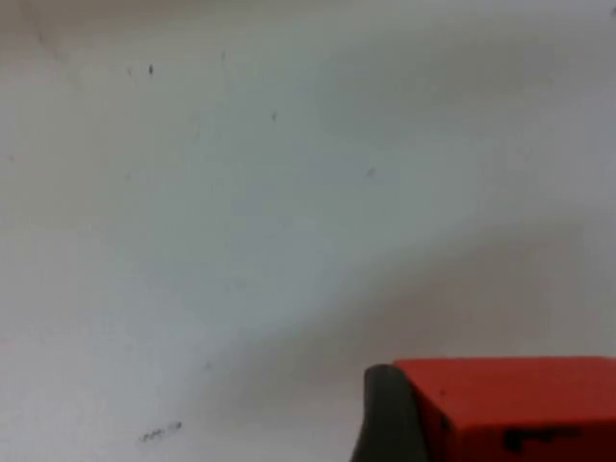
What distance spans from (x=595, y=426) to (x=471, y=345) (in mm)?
82

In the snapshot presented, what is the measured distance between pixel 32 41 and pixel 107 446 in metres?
0.106

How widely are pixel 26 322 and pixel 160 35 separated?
8.2 cm

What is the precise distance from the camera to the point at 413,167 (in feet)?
0.533

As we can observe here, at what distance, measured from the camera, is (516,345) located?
0.550 ft

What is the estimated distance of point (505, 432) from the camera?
0.273ft

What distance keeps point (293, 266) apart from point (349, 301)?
0.061ft

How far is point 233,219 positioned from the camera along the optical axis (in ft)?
0.515

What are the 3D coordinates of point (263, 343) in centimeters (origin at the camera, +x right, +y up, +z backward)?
(-1.2, -2.6, -15.9)

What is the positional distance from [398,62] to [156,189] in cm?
7.4

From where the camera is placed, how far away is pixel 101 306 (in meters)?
0.154

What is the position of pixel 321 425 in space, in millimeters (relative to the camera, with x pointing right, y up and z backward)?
(4, -49, -162)

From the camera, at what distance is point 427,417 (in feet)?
0.299

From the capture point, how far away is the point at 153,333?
15.5cm

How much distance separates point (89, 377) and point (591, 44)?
165mm

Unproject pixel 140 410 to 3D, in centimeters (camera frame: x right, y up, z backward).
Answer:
(-4.4, -4.3, -15.6)

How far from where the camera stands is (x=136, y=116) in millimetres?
153

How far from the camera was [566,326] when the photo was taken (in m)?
0.169
